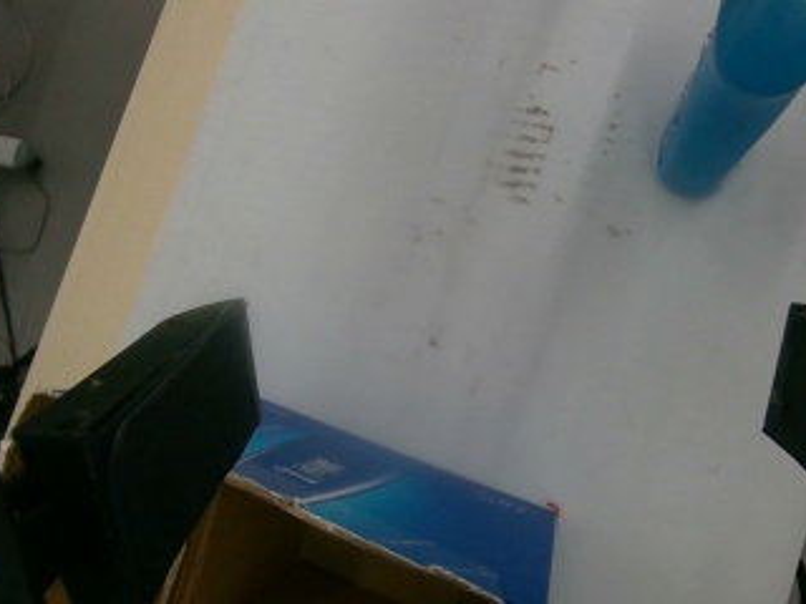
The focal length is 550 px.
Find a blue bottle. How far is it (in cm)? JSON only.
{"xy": [777, 39], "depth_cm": 21.0}
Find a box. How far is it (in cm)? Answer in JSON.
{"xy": [338, 522], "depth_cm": 22.4}
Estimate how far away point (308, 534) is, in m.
0.385
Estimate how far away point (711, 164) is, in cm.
30.7
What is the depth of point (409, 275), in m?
0.393
